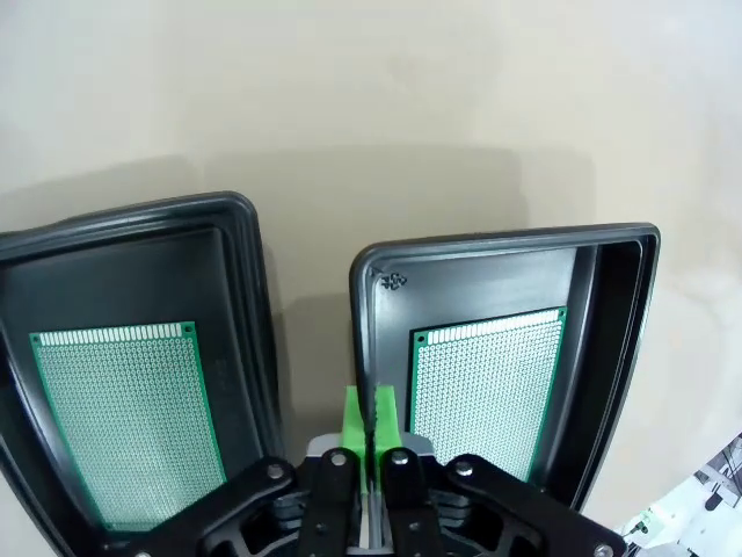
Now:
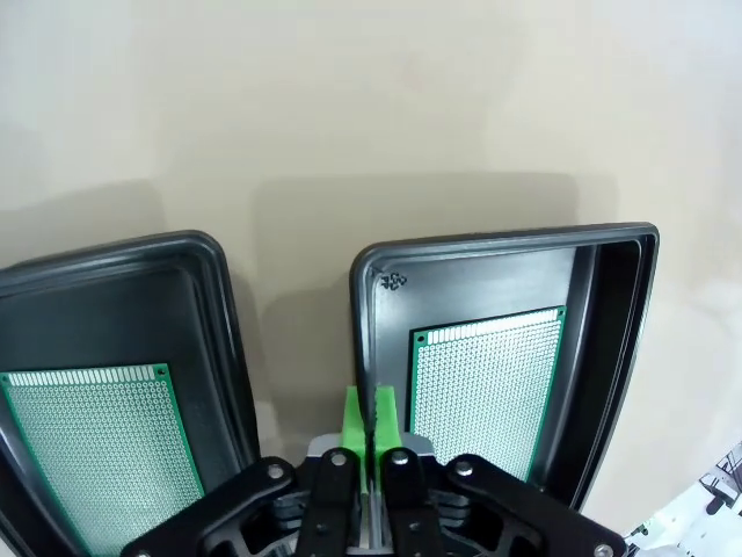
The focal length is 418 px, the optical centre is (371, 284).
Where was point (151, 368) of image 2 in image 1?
[179, 325]
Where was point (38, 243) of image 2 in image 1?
[79, 208]
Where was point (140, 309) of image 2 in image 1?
[173, 269]
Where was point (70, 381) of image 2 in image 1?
[99, 339]
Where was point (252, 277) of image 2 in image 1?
[275, 243]
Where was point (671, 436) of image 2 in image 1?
[666, 423]
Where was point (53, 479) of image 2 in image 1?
[73, 441]
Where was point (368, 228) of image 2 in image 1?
[378, 202]
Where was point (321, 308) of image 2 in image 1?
[336, 273]
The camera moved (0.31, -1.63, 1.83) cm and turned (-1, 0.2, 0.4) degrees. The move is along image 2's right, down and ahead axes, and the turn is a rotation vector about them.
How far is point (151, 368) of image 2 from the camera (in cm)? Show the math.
In image 1: (179, 325)
Lens distortion: too large to triangulate
Depth: about 13.7 cm
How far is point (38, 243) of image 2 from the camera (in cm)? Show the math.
In image 1: (79, 208)
Lens distortion: too large to triangulate
Depth: about 11.3 cm
